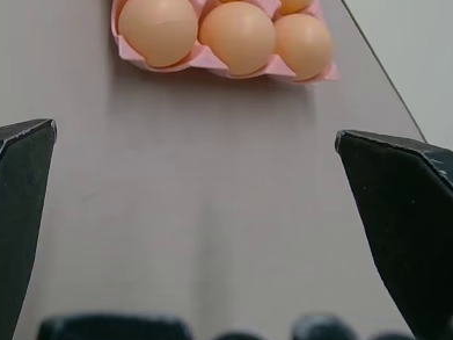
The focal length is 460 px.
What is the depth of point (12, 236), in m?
0.07
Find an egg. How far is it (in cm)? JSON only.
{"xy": [305, 38], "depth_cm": 24.6}
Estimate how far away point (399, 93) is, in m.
0.32
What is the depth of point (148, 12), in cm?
21.1
